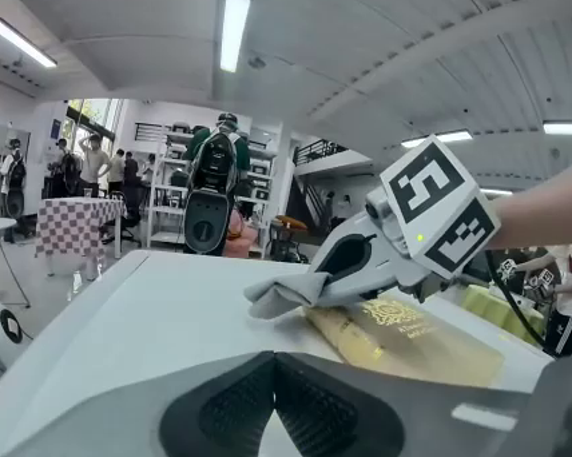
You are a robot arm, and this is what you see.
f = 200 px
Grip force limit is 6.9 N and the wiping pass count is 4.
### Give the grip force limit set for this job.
The grip force limit is 6.9 N.

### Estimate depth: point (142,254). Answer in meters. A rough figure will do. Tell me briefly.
Estimated at 0.4 m.

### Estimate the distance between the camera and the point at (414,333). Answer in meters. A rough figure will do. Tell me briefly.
Estimated at 0.2 m.

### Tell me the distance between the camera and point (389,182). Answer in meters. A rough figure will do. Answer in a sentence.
It's 0.2 m away.

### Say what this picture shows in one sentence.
It shows a gripper with a patterned marker cube handling a grey cloth on a white table in a large room with people in the background.

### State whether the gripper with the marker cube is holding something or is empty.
It is holding a grey cloth.

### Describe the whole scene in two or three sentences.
A hand-held gripper with black-and-white marker patterns on its cube holds a grey cloth over a white table, next to a yellowish item with gold printing. Behind the table is a busy workshop-like room with several people, some wearing backpacks, white shelves and a table with a checkered cover. Long bright lights hang from the ceiling.

